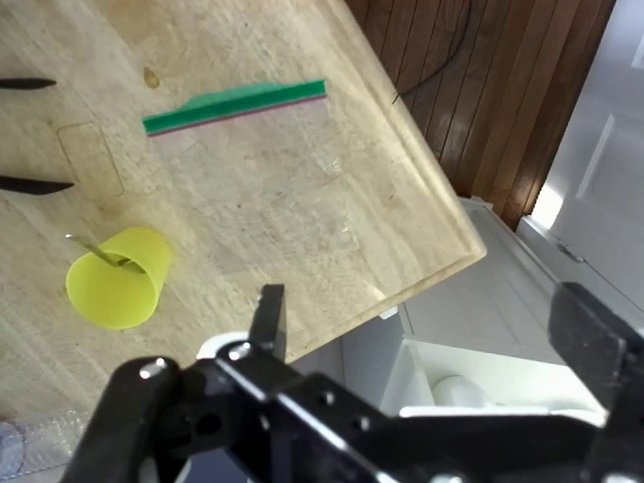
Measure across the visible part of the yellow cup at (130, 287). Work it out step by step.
Real size ≈ 7.6 cm
Opposite edges: (101, 243), (149, 317)
Size in the image = sqrt((149 - 101)^2 + (317 - 243)^2) = 88 px
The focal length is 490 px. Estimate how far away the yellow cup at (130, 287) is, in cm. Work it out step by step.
Distance from the camera = focal length * real size / size in the image = 490 * 7.6 / 88 = 42.3 cm
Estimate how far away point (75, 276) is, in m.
0.417
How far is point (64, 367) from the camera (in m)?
0.550
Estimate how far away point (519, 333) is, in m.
0.741
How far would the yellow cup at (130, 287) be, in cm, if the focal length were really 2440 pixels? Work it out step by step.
Distance from the camera = focal length * real size / size in the image = 2440 * 7.6 / 88 = 210.7 cm
